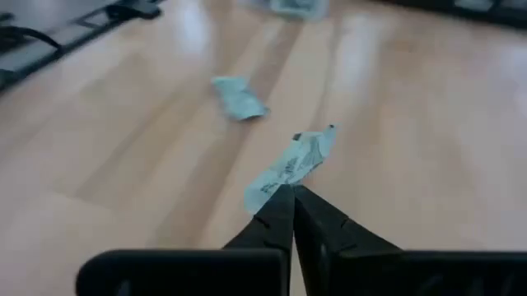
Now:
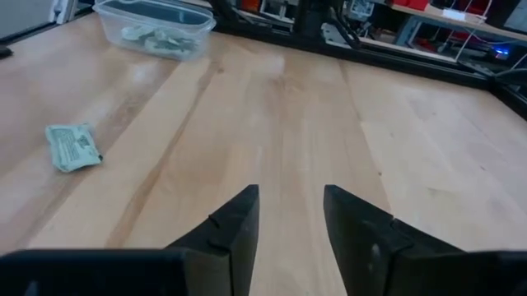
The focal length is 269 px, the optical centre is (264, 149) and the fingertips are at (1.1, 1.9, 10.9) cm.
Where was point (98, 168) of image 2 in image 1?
[263, 119]
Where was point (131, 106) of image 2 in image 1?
[272, 64]
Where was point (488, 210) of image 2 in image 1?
out of view
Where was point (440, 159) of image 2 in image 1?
out of view
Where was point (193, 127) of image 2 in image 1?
[336, 89]
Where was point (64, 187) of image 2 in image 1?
[238, 134]
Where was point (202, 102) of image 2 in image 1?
[338, 64]
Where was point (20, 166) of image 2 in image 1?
[201, 112]
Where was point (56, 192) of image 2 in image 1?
[233, 139]
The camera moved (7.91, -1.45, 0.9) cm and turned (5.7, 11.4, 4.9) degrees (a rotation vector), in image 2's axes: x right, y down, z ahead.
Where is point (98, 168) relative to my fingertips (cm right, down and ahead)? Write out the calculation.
In image 1: (263, 119)
Lens distortion: small
With the camera's turn undone = (263, 119) rotated by (-5.7, -11.4, -4.9) degrees = (207, 148)
Parallax in x = 207 - 98 = 109 px
Pixels from centre = 207 - 264 = -57 px
Depth = (focal length * move right - pixels from centre * move ahead) / parallax = (269 * 7.91 - (-57) * 0.9) / 109 = (2127.79 - (-51.3)) / 109 = 2179.09 / 109 = 20.0 cm
Right of the camera ≈ -12.5 cm
Down from the camera ≈ 1.4 cm
From the fingertips = (right, down, depth) - fingertips = (-12.5, 1.4, 20.0) - (1.1, 1.9, 10.9) = (-13.6, -0.5, 9.1) cm
Between the fingers? no
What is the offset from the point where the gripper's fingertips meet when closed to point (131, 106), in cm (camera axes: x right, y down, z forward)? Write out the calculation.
In image 1: (272, 64)
Lens distortion: small
With the camera's turn undone = (272, 64) rotated by (-5.7, -11.4, -4.9) degrees = (212, 93)
Parallax in x = 212 - 131 = 81 px
Pixels from centre = 212 - 264 = -52 px
Depth = (focal length * move right - pixels from centre * move ahead) / parallax = (269 * 7.91 - (-52) * 0.9) / 81 = (2127.79 - (-46.8)) / 81 = 2174.59 / 81 = 26.8 cm
Right of the camera ≈ -13.4 cm
Down from the camera ≈ -4.4 cm
From the fingertips = (right, down, depth) - fingertips = (-13.4, -4.4, 26.8) - (1.1, 1.9, 10.9) = (-14.5, -6.3, 15.9) cm
Between the fingers? no
